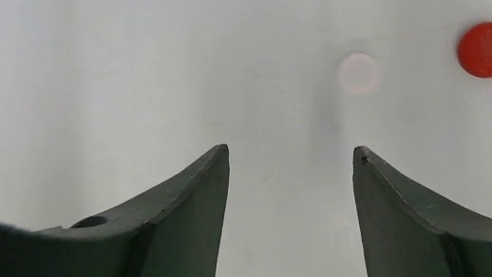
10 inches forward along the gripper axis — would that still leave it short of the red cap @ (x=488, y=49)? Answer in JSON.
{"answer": false}

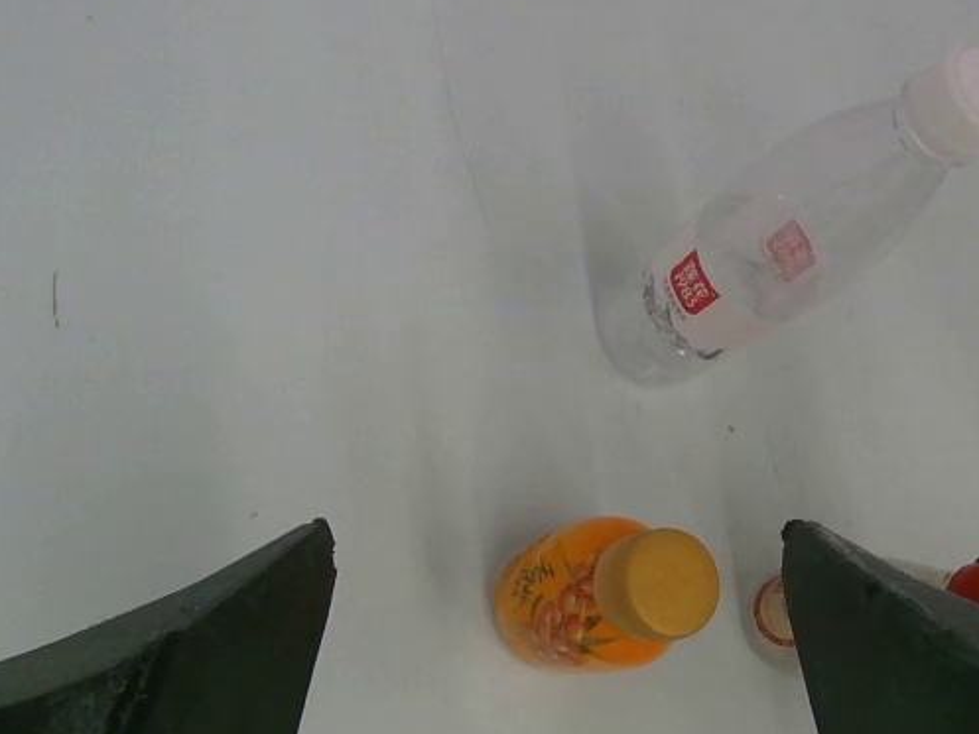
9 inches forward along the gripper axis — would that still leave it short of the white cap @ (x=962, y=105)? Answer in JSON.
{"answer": false}

